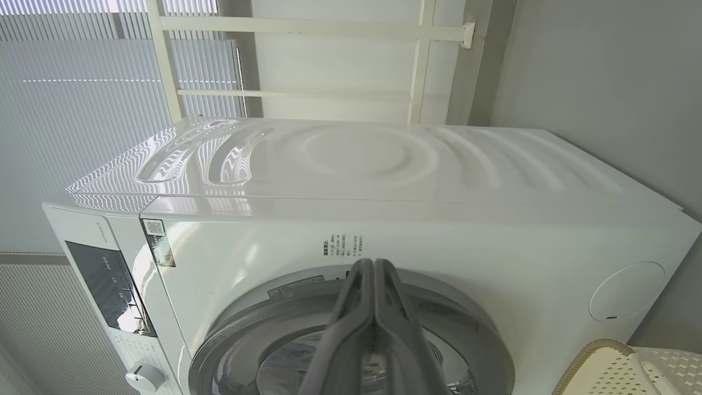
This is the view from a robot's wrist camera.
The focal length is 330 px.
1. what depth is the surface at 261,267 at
38.2 cm
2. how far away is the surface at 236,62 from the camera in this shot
110.5 cm
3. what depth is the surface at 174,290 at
40.3 cm
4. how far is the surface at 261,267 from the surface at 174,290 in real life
12.0 cm
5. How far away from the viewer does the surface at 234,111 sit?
117.5 cm
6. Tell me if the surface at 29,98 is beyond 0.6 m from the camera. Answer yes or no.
Yes
